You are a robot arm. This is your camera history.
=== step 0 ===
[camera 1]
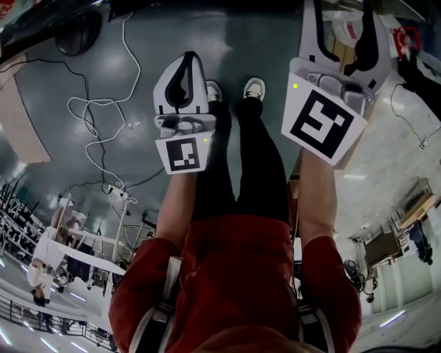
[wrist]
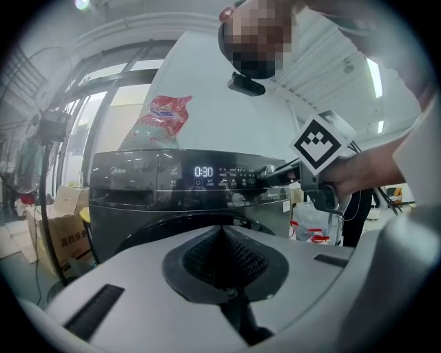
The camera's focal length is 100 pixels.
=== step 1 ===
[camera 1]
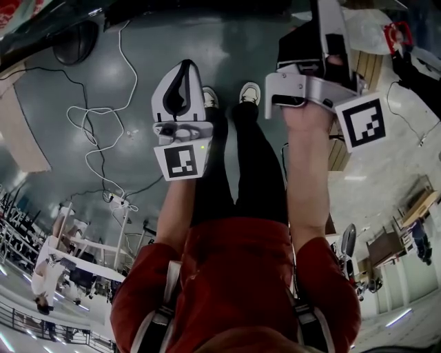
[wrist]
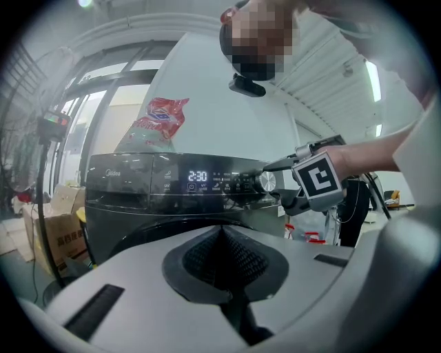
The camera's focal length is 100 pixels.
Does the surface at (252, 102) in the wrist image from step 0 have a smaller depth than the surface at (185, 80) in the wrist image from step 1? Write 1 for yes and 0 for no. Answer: 0
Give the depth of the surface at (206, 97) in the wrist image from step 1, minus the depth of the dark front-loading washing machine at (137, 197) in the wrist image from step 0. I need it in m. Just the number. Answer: 1.016
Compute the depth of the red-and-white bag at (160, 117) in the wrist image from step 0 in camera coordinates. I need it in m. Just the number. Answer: 0.269
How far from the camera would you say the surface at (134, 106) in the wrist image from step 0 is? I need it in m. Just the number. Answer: 1.224
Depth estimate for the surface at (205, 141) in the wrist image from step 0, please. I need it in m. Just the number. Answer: 1.115
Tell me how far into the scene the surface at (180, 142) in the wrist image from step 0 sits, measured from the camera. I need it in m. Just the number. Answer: 1.037
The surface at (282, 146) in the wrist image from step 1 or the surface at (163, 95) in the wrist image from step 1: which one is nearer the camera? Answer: surface at (163, 95) in the wrist image from step 1
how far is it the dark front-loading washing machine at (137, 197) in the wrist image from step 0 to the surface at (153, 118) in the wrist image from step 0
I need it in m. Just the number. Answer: 0.229
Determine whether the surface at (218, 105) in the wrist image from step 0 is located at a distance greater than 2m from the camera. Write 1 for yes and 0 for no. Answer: 0
